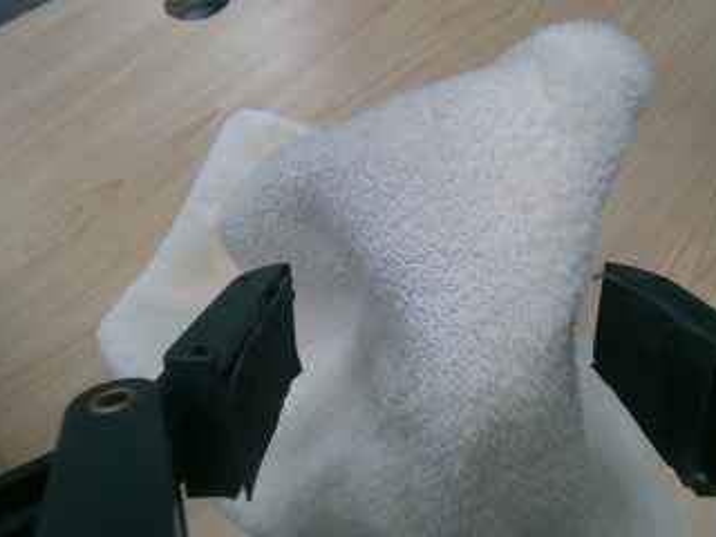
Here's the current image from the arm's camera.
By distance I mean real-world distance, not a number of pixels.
The estimated distance from the spot at pixel (x=249, y=144) to the spot at pixel (x=155, y=159) is 6.0 cm.
Of the spot at pixel (x=5, y=368) and the spot at pixel (x=155, y=159), the lower depth value goes to the spot at pixel (x=5, y=368).
The Euclidean distance from the spot at pixel (x=705, y=39) to the spot at pixel (x=714, y=341) measures 34.4 cm.
The spot at pixel (x=52, y=350) lies at a distance from the spot at pixel (x=638, y=354) of about 25.6 cm.
The spot at pixel (x=52, y=350) lies at roughly 24.5 cm from the camera.
The scene depth at the spot at pixel (x=638, y=354) is 8.5 cm.
